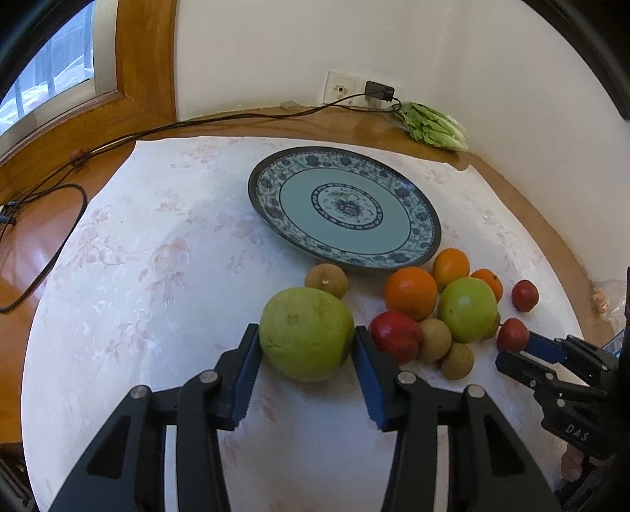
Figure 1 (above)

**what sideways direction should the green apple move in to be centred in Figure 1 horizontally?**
left

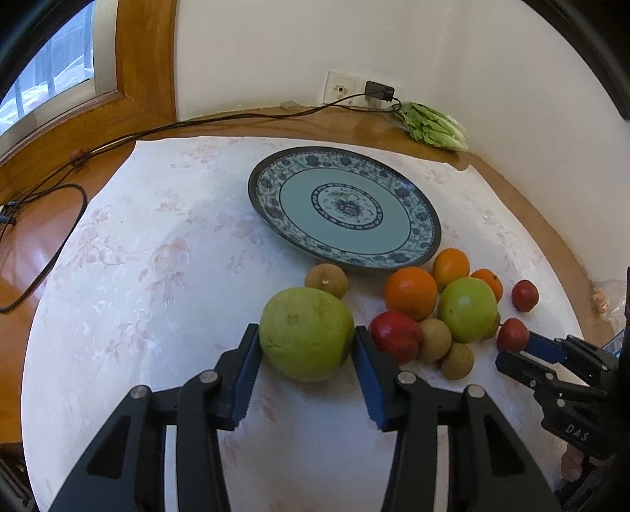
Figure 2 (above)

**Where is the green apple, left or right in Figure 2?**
right

